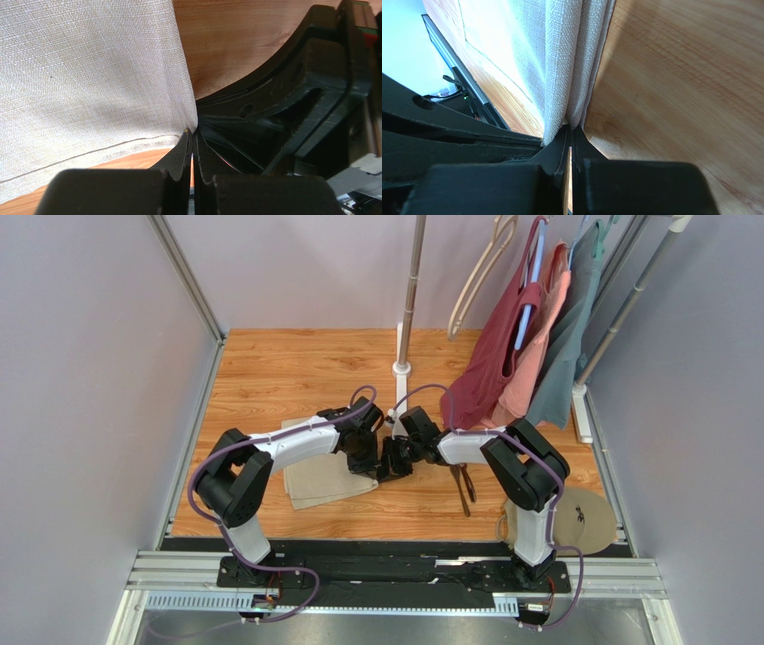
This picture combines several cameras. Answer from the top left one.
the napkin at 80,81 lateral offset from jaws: left: 2.9 inches
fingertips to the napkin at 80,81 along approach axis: 0.5 inches
